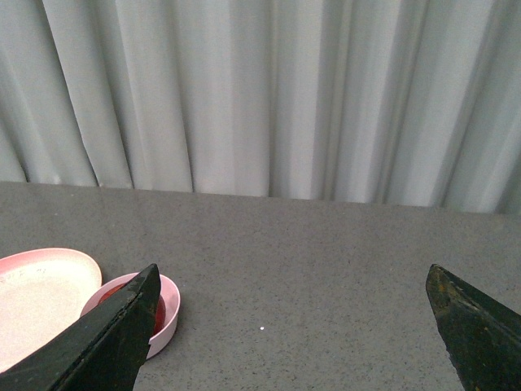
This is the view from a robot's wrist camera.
[request] For alignment with the bowl at <171, 295>, what lateral step should the arm take (m)?
[reply] left: 0.127
[request] How deep is the bowl at <171, 295> relative to the fingertips, in the gripper's pointing direction (m)? Just the number.
[reply] 0.230
